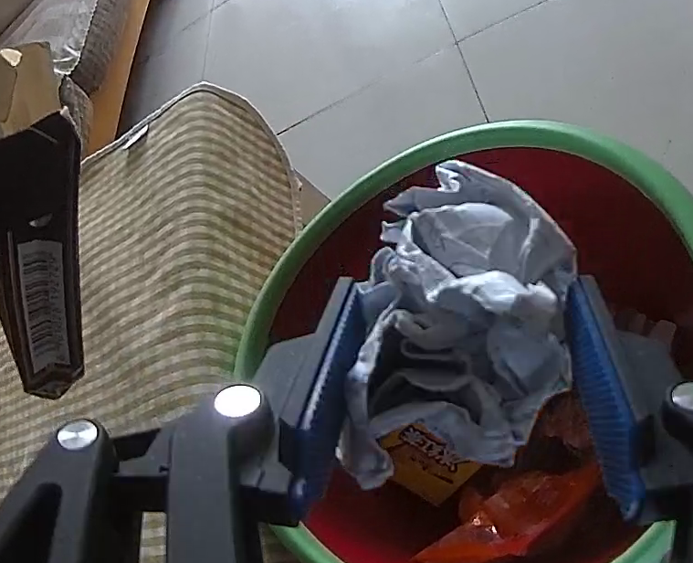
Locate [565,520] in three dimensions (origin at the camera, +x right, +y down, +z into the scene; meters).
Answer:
(0.100, 0.125, 0.250)

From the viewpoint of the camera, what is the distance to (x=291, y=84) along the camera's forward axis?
107.6 centimetres

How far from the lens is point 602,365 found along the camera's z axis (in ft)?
0.284

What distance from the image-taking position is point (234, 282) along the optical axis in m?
0.337

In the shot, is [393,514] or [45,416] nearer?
[393,514]

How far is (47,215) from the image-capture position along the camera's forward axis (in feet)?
0.358

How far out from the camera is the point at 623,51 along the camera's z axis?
702 mm

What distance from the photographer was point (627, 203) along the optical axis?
23.1 cm

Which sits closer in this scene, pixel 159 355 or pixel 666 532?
pixel 666 532

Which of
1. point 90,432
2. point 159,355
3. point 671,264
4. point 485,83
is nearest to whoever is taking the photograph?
point 90,432

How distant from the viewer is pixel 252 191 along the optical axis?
38.9 centimetres

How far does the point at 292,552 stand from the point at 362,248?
0.580 feet

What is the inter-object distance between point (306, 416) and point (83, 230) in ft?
1.275

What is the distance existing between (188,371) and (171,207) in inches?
4.50

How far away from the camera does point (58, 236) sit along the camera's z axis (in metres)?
0.113

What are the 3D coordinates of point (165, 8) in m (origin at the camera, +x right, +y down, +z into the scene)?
(-0.618, -0.821, 1.587)

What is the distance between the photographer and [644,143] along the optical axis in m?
0.646

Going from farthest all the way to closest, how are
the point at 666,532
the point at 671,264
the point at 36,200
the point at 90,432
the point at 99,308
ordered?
1. the point at 99,308
2. the point at 671,264
3. the point at 666,532
4. the point at 36,200
5. the point at 90,432

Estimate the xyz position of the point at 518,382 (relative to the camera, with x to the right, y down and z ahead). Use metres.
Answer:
(0.031, 0.020, 0.102)

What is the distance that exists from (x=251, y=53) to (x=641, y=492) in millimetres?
1281

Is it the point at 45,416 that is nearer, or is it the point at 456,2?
the point at 45,416

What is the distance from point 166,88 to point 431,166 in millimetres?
1247

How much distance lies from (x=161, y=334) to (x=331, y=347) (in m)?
0.239
